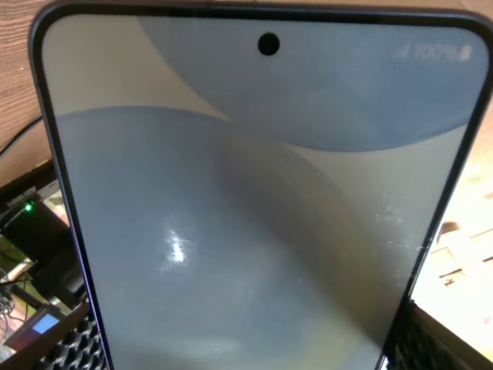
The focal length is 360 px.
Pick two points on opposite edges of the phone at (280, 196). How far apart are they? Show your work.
Actual span ≈ 7.6 cm
Endpoints: (64, 196), (448, 196)
Apparent span = 448 − 64 = 384 px
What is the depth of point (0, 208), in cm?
41.6
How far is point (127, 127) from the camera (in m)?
0.064
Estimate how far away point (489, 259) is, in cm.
90.2
